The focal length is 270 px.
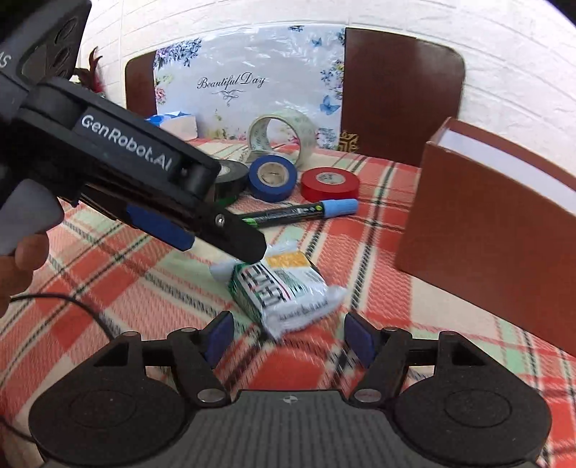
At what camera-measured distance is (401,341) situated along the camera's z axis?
8.4cm

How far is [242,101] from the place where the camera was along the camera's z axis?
48.3 cm

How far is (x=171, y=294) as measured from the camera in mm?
177

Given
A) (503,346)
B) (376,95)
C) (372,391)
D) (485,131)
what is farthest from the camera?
(376,95)

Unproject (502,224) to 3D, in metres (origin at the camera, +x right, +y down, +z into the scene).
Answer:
(0.133, -0.018, 0.131)

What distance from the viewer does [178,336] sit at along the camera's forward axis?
0.087 meters

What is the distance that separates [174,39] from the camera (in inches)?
18.11

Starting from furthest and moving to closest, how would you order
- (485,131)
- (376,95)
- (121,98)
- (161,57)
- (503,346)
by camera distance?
(121,98)
(161,57)
(376,95)
(485,131)
(503,346)

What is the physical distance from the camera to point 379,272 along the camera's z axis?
0.673 ft

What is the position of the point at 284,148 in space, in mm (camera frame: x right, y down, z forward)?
(-14, -181, 443)

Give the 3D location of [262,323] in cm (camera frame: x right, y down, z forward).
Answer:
(-1.7, 4.1, 14.9)

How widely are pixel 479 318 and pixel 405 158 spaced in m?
0.344

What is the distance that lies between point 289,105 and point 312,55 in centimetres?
11.0

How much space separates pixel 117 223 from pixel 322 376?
0.261 m

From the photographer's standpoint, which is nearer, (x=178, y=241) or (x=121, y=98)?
(x=178, y=241)

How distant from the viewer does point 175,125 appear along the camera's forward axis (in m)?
0.491

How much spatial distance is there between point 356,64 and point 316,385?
472mm

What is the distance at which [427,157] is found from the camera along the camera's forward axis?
0.146 metres

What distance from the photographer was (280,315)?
14.8cm

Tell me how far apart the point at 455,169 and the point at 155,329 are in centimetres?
21.4

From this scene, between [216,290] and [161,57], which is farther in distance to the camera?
[161,57]

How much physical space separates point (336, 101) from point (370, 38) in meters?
0.139

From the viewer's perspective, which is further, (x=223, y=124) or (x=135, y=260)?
(x=223, y=124)
